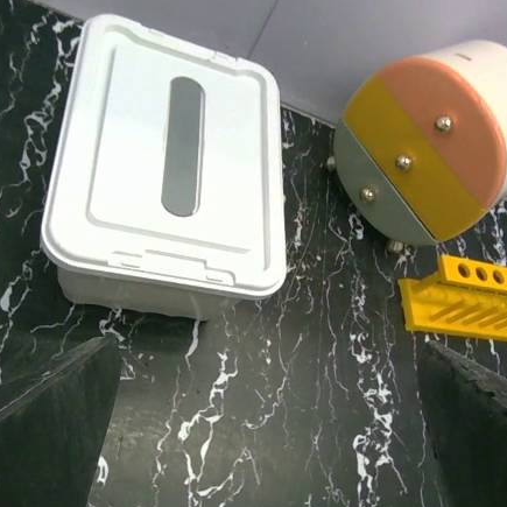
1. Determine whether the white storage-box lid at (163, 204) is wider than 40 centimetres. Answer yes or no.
no
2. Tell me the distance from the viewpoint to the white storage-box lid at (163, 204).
roughly 44.5 centimetres
